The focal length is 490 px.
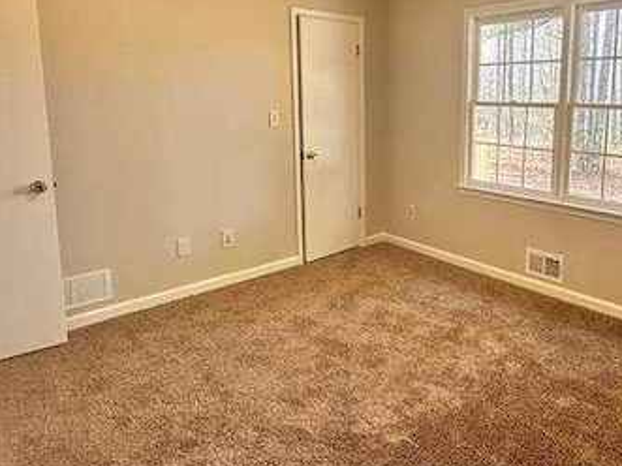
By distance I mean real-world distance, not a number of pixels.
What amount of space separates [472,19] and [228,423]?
9.54ft

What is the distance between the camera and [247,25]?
11.1 ft

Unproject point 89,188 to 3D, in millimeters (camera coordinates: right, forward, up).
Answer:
(-1222, 3168, 298)

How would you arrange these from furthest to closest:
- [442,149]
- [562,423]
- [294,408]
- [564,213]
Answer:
[442,149]
[564,213]
[294,408]
[562,423]

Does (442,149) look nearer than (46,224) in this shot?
No

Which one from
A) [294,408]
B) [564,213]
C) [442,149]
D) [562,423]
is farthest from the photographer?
[442,149]

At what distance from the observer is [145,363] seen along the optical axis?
2.82 metres

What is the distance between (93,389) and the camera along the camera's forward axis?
8.69 ft

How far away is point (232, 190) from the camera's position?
366 cm

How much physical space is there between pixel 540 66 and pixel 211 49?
2207 mm

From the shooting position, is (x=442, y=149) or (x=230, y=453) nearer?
(x=230, y=453)

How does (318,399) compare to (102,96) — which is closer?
(318,399)

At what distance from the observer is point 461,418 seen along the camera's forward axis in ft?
6.93

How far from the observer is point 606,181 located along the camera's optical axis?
2.67 metres

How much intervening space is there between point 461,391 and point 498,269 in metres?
1.46

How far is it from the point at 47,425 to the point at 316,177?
2.27 meters

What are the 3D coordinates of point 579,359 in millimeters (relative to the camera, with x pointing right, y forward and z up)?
(1393, 2387, -651)

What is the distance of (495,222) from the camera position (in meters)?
3.43

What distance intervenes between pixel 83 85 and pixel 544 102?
2788 millimetres

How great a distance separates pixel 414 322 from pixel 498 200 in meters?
1.13

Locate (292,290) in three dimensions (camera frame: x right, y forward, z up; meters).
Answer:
(-0.08, 3.60, -0.36)

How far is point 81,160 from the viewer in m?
3.10

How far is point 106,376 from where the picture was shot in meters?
2.75
